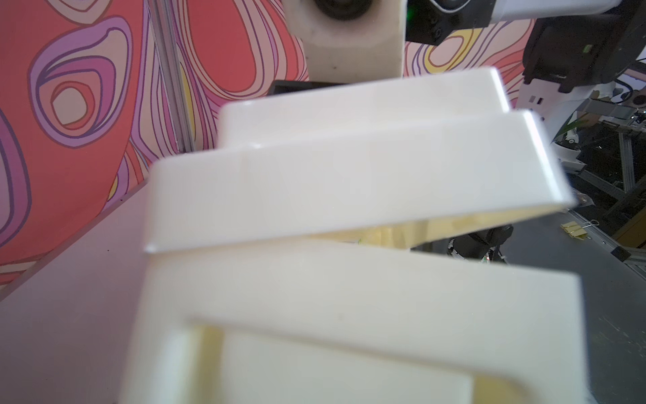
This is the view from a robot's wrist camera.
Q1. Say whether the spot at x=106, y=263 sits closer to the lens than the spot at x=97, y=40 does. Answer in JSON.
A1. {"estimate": true}

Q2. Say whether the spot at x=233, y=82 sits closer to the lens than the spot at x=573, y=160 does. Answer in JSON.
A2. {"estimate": true}

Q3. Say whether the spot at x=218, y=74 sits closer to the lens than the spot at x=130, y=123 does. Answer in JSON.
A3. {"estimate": false}

